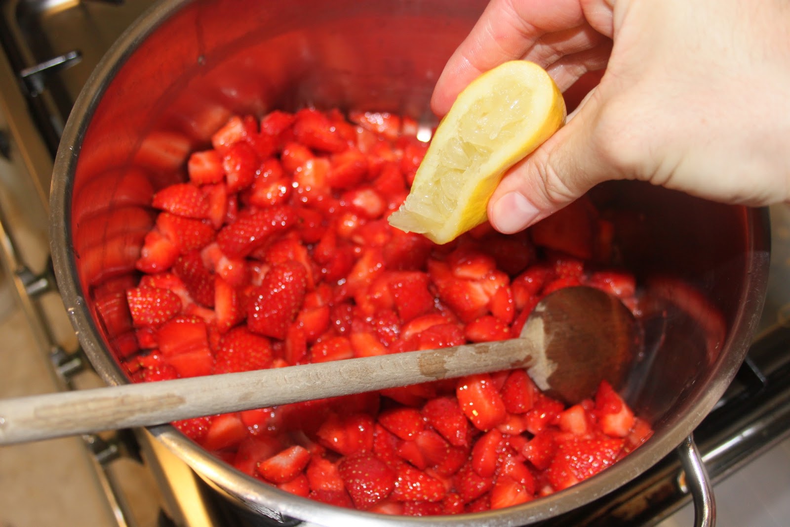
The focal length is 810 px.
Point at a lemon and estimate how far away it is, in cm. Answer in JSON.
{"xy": [480, 149], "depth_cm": 25.5}
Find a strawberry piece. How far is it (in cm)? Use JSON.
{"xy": [254, 230], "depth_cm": 33.0}
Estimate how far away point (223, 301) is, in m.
0.319
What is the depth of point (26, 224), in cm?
34.3
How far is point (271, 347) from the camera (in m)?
0.325
